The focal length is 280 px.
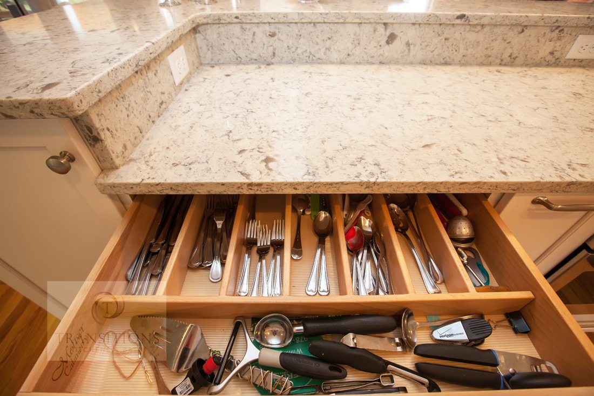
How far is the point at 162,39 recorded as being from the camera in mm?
798

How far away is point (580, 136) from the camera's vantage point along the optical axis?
738 millimetres

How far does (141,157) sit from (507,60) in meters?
1.41

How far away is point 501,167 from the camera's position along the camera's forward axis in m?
0.65

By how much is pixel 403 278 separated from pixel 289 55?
96cm

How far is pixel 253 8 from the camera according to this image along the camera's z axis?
1067 mm

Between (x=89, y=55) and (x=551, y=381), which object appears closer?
(x=551, y=381)

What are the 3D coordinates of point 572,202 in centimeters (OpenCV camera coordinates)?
(71, 1, 71)

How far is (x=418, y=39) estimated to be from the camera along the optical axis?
109 centimetres

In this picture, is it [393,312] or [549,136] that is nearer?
[393,312]

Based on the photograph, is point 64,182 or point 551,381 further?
point 64,182

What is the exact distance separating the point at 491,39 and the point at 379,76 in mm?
483

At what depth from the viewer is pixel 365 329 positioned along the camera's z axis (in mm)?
583

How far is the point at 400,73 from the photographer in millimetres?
1075

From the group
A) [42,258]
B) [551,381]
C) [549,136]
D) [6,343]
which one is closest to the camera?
[551,381]

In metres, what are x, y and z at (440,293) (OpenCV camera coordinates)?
(0.33, 0.22, 0.62)

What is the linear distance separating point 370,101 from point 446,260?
0.53m

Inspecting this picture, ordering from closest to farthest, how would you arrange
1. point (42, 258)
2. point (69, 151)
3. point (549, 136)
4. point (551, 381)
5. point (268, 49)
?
point (551, 381)
point (69, 151)
point (549, 136)
point (42, 258)
point (268, 49)

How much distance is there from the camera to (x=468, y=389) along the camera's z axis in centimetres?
55

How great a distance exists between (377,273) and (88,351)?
0.67 m

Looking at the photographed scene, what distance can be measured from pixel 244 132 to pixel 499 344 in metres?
0.79

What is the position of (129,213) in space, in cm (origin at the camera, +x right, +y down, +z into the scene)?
(-42, 4, 69)

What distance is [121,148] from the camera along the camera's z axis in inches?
26.2
